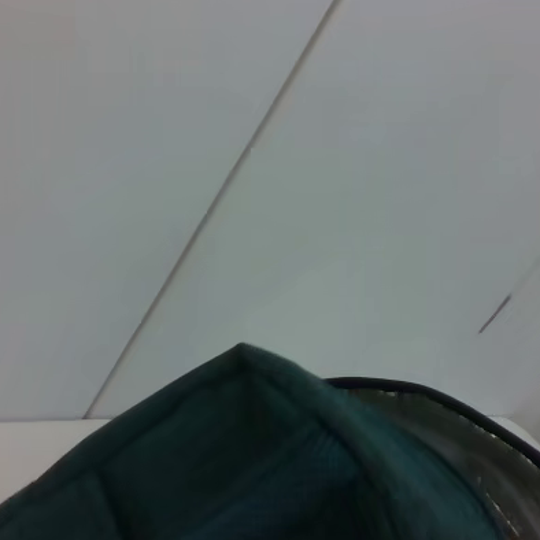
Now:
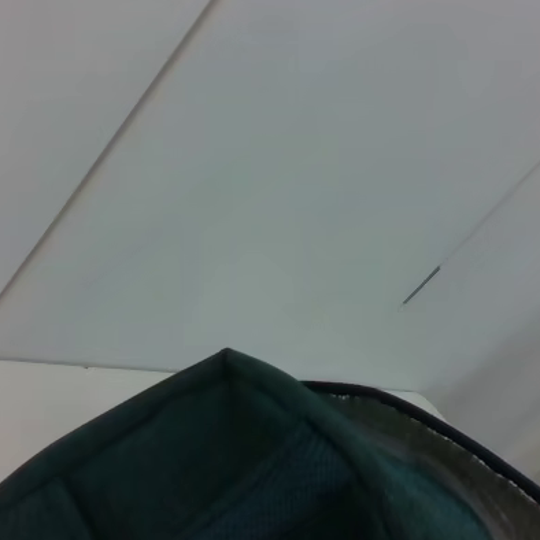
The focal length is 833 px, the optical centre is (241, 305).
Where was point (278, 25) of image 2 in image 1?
[334, 108]
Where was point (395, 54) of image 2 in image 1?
[441, 115]
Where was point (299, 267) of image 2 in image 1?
[375, 311]
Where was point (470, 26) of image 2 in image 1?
[508, 82]
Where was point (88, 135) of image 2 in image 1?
[181, 220]
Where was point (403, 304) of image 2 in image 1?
[479, 334]
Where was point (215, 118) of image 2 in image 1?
[287, 192]
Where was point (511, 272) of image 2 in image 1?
out of view
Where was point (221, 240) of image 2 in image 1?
[301, 294]
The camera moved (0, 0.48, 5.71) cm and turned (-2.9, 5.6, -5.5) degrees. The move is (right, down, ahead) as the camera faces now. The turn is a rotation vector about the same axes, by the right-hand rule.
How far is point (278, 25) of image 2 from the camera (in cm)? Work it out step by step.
In image 1: (334, 108)
Lens distortion: small
With the camera's turn undone = (334, 108) rotated by (2.9, -5.6, 5.5) degrees = (274, 71)
Shift in y = 71 - 25 = 46 px
Pixels from centre = 71 - 305 = -234 px
Depth = (focal length × move down - pixels from centre × move ahead) / shift = (833 × 0.48 - (-234) × 5.71) / 46 = (399.84 - (-1336.14)) / 46 = 1735.98 / 46 = 37.7 cm
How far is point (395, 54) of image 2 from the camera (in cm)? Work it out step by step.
In image 1: (441, 115)
Lens distortion: small
With the camera's turn undone = (441, 115) rotated by (2.9, -5.6, 5.5) degrees = (378, 90)
Shift in y = 90 - 54 = 36 px
Pixels from centre = 90 - 305 = -215 px
Depth = (focal length × move down - pixels from centre × move ahead) / shift = (833 × 0.48 - (-215) × 5.71) / 36 = (399.84 - (-1227.65)) / 36 = 1627.49 / 36 = 45.2 cm
